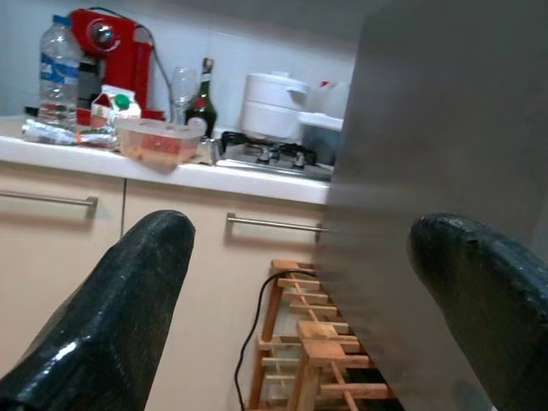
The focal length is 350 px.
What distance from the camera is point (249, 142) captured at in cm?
85.9

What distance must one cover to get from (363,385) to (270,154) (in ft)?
1.484

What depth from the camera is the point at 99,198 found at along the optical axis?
1.999 feet

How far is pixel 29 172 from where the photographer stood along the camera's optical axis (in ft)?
1.892

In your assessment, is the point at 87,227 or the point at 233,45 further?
the point at 233,45

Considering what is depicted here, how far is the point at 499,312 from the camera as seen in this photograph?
0.228ft

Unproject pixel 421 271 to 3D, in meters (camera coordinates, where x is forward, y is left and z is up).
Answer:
(0.099, -0.042, -0.018)

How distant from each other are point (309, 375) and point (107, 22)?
2.852 feet

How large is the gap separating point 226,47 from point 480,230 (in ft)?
3.660

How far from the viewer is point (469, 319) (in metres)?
0.080

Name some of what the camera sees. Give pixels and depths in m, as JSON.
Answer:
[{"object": "white pot", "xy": [275, 101], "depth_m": 0.914}, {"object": "red appliance", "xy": [113, 54], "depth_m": 0.845}]

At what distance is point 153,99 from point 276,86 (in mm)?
372

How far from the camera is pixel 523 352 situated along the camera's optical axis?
0.064 m

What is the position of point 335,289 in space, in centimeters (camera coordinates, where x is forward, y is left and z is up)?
(57.7, -10.1, -13.7)

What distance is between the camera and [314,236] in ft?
2.284

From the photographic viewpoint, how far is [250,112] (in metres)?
0.943

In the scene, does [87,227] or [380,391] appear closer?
[380,391]

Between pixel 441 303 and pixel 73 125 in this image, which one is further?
pixel 73 125
